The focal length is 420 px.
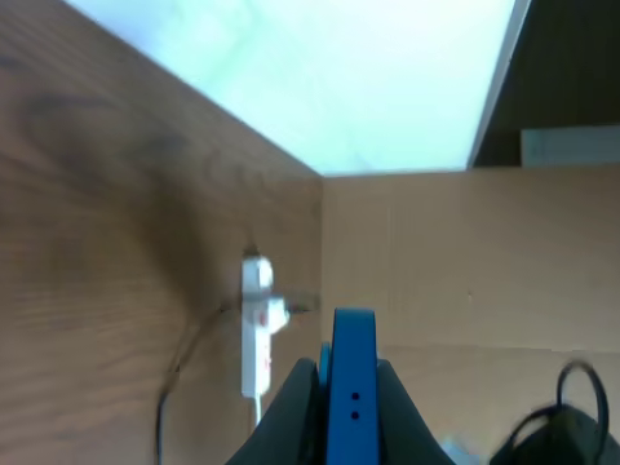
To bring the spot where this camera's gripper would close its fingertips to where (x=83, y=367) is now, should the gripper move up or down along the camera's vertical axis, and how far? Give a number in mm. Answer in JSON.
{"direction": "down", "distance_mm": 79}

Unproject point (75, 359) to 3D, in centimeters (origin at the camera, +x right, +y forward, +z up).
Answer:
(-19.1, 36.0, -10.4)

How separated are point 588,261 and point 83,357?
92.5 cm

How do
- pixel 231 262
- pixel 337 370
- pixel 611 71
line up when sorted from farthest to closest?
pixel 611 71
pixel 231 262
pixel 337 370

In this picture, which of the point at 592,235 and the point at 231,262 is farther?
the point at 592,235

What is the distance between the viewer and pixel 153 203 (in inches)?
17.91

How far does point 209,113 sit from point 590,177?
0.794 m

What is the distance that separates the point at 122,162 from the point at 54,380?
196mm

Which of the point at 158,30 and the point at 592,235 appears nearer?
the point at 158,30

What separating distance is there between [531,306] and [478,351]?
15.6 centimetres

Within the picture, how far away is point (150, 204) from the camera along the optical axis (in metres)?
0.451

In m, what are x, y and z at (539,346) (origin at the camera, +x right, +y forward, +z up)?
(0.505, 0.877, -0.252)

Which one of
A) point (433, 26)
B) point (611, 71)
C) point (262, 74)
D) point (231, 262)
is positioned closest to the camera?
point (433, 26)

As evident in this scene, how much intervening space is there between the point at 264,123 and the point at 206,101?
12.8 centimetres

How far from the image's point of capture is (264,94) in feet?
1.793

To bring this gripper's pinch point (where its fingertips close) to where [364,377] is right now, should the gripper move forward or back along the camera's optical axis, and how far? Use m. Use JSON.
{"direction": "back", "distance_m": 0.020}

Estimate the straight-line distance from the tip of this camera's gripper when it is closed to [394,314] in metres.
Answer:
0.931

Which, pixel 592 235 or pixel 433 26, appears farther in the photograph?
pixel 592 235

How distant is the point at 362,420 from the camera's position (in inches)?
2.69

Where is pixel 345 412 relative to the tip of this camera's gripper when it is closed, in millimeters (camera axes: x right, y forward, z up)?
(-2, -26, 4)

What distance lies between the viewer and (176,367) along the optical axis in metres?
0.489

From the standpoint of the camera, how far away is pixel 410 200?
999mm

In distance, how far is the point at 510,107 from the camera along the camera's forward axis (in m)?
0.911

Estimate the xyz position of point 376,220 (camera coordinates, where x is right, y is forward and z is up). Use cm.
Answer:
(16.5, 102.3, 3.0)

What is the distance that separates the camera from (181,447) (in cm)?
49.5

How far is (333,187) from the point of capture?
1.066m

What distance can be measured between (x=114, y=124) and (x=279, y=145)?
1.376 ft
